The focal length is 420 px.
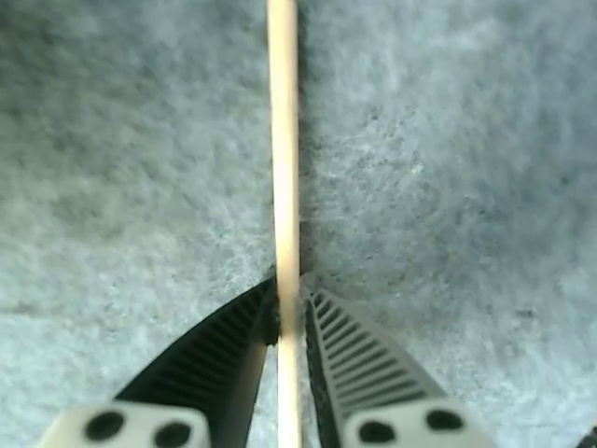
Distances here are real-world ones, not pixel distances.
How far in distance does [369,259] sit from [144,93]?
0.228 feet

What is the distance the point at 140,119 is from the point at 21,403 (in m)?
0.105

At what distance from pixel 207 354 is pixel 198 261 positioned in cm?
2.6

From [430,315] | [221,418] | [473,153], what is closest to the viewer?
[221,418]

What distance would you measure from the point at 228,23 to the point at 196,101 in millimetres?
17

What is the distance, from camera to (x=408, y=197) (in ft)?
0.352

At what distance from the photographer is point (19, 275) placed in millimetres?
111

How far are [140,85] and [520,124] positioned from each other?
87mm

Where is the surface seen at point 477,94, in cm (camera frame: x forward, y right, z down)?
(9.6, 4.0, -2.9)

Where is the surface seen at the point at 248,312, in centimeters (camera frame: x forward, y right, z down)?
(10.9, -1.3, 2.3)

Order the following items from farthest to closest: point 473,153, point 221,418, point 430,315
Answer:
point 430,315, point 473,153, point 221,418

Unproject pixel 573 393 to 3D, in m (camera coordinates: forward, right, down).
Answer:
(0.147, 0.096, 0.059)

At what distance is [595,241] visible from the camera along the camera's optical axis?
11.8 centimetres

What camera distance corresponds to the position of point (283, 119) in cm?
9.3

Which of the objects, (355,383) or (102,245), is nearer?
(355,383)

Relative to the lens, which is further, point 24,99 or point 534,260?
point 534,260

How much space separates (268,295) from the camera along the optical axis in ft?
0.368

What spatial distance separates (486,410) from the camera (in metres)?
0.150

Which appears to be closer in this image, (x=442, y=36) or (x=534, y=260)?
(x=442, y=36)

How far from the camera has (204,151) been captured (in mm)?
98

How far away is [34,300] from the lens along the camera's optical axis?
115 millimetres

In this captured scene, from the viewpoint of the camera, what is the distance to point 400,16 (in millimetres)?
86

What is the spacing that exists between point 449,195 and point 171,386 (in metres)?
0.079
